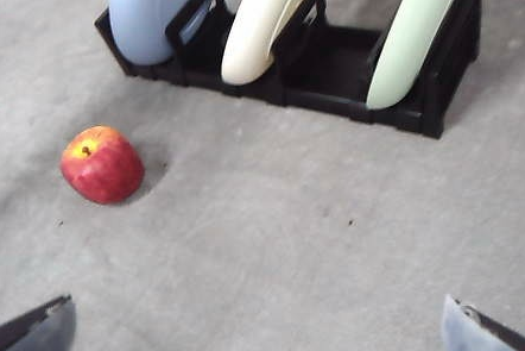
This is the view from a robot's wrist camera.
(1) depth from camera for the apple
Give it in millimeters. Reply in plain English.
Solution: The depth is 504 millimetres.
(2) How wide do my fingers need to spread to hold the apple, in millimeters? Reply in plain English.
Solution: It's about 76 millimetres across.
